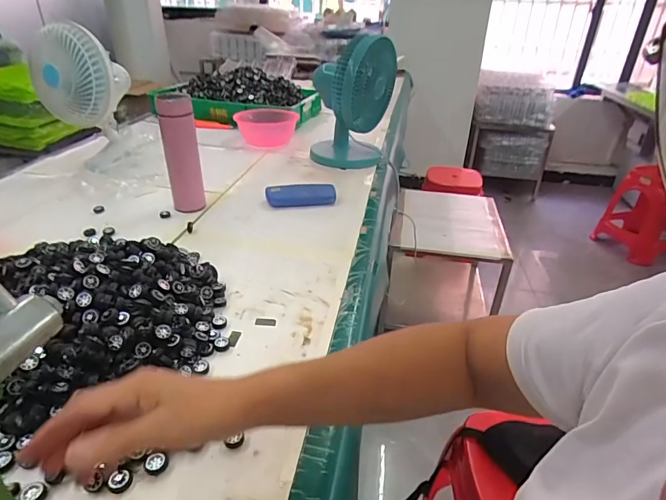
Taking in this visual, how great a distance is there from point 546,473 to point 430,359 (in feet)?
0.446

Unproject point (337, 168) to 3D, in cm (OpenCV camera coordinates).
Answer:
(1.1, -21.5, 112.3)

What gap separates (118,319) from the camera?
19.00 inches

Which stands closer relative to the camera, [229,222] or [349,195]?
[229,222]

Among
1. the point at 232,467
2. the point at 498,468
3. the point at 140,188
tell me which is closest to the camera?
the point at 232,467

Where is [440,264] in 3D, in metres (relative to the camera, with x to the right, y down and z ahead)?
(0.472, 0.065, 1.860)

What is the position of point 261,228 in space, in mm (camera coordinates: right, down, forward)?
(-140, -42, 830)

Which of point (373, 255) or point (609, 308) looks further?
point (373, 255)

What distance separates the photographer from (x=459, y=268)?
1.876 meters

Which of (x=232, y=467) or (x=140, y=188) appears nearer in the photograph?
(x=232, y=467)

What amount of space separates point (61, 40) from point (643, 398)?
1089 mm

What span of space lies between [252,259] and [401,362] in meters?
0.387

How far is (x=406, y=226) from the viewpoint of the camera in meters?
1.399

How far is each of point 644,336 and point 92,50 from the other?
1034 mm

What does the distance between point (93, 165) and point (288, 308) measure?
2.278 ft

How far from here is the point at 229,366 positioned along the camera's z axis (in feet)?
1.678

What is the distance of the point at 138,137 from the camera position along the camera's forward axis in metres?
1.052

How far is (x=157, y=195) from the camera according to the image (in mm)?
939

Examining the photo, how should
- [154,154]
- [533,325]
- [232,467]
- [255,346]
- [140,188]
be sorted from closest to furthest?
[533,325] → [232,467] → [255,346] → [140,188] → [154,154]

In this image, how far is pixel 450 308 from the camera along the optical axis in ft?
5.507

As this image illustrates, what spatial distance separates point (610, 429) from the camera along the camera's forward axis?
0.746ft

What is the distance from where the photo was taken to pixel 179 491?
0.379m

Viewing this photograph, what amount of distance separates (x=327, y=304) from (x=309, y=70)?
91.71 inches
